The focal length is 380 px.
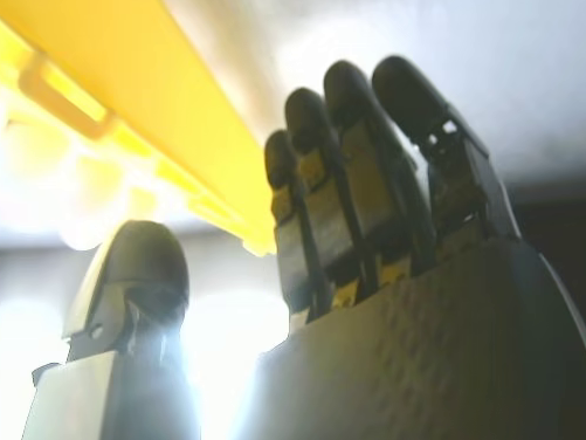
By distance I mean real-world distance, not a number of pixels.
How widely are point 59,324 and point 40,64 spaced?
47.8 centimetres

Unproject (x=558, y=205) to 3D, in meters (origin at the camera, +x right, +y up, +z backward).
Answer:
(0.279, 0.016, -0.378)

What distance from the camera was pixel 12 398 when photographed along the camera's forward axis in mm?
460

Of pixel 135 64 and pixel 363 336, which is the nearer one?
pixel 363 336

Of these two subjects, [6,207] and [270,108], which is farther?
[6,207]

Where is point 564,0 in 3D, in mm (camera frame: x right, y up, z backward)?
(106, 86, -141)

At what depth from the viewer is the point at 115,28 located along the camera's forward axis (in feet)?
0.307

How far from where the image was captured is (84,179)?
0.214m

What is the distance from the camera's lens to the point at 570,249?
1.205 feet

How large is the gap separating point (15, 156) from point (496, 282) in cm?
19.8

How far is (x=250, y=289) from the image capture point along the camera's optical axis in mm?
435

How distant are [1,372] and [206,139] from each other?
504 mm

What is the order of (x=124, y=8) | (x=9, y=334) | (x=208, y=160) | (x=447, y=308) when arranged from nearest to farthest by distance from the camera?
(x=447, y=308) < (x=124, y=8) < (x=208, y=160) < (x=9, y=334)

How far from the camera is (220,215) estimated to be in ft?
0.742

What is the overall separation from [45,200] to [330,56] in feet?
0.565

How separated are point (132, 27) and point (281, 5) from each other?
0.070 metres

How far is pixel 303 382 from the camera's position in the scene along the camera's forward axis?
0.247 ft

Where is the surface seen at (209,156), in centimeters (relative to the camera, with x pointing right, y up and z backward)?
(-3.1, 2.4, -14.5)

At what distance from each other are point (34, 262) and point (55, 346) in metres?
0.110

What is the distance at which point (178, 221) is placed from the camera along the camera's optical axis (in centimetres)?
40.2

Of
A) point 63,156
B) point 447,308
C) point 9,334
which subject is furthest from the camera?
point 9,334

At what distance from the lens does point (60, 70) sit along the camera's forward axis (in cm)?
8.2

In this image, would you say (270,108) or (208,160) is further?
(270,108)
